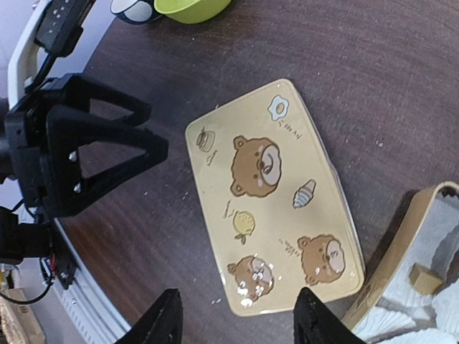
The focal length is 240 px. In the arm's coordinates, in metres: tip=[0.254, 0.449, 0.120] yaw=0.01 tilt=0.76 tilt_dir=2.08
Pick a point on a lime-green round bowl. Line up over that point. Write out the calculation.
Lime-green round bowl: at (183, 11)
Spot straight below the gripper: (287, 265)
Offset right in the picture ~ -0.082 m
Offset up in the picture ~ 0.262 m
Picture right, in the arm's axes = (cos(yaw), sin(yaw)) = (cos(0.01), sin(0.01)) = (1.000, 0.010)
Picture up, in the arm's axes = (-sin(yaw), cos(yaw)) = (-0.010, 1.000)
Move = offset right * picture right + offset up * picture up = -0.082 * (1.000, 0.010) + 0.262 * (-0.010, 1.000) = (-0.085, 0.261) m
Target = tip + move = (0.254, 0.449) + (-0.085, 0.261) = (0.169, 0.710) m
Length of the move = sqrt((-0.085)**2 + 0.261**2) = 0.274 m
Lined up before moving (within 0.02 m)? 0.274 >= 0.02, so no
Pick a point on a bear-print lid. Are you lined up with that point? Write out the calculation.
Bear-print lid: at (281, 229)
Spot straight below the gripper: (287, 265)
Offset right in the picture ~ -0.004 m
Offset up in the picture ~ 0.029 m
Picture right, in the arm's axes = (cos(yaw), sin(yaw)) = (cos(0.01), sin(0.01)) = (1.000, 0.010)
Picture up, in the arm's axes = (-sin(yaw), cos(yaw)) = (-0.010, 1.000)
Move = offset right * picture right + offset up * picture up = -0.004 * (1.000, 0.010) + 0.029 * (-0.010, 1.000) = (-0.004, 0.029) m
Target = tip + move = (0.254, 0.449) + (-0.004, 0.029) = (0.250, 0.478) m
Length of the move = sqrt((-0.004)**2 + 0.029**2) = 0.029 m
Lined up (within 0.02 m)? 0.029 >= 0.02, so no
